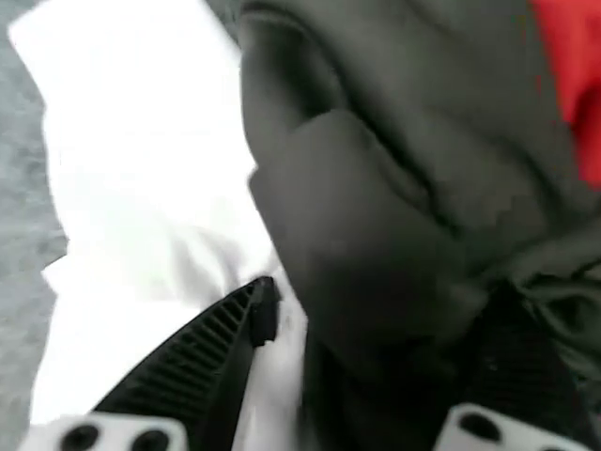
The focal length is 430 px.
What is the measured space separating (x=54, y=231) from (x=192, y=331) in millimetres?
77

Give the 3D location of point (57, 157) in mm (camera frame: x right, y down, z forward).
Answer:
(-73, -20, 135)

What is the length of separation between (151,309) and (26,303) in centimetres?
5.3

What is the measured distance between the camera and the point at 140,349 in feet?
0.47

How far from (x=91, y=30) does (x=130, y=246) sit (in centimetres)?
6.5

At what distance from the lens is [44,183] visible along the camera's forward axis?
0.14 m

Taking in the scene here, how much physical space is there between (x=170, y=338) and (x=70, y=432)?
0.099 ft

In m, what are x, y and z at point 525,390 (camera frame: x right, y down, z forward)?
(0.043, 0.031, 0.079)

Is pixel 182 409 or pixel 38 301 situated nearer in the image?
pixel 182 409

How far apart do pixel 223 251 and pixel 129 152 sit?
0.04 m

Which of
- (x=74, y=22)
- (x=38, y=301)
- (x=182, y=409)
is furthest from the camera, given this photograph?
(x=38, y=301)

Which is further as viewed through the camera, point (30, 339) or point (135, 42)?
point (30, 339)

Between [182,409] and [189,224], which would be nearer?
[182,409]

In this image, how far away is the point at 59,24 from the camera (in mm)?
123

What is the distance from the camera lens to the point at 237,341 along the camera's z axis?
10.2 cm

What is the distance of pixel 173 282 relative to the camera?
0.455ft

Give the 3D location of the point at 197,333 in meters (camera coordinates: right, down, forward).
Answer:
(-0.022, 0.027, 0.103)

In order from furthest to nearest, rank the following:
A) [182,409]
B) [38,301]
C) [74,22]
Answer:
[38,301] → [74,22] → [182,409]

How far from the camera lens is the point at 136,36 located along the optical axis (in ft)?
0.40

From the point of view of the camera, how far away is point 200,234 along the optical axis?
0.14 metres

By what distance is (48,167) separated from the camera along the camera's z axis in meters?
0.14

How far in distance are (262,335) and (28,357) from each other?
4.14 inches

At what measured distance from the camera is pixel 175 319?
5.51 inches
